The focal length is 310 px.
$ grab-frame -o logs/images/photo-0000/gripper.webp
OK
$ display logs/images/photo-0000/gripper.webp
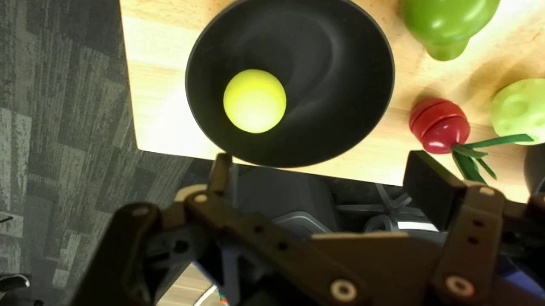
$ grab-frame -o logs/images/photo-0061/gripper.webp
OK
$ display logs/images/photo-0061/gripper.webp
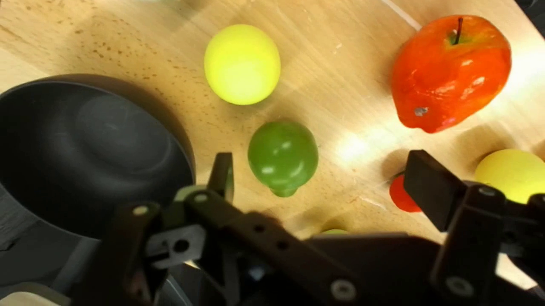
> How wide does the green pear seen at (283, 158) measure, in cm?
6.2
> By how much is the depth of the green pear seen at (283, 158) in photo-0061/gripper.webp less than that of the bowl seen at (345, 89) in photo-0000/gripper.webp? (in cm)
4.5
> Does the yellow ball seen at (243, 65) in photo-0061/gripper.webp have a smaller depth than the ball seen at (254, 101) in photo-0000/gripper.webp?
Yes
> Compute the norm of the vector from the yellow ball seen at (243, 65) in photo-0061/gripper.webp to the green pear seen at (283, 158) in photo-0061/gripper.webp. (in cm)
8.4
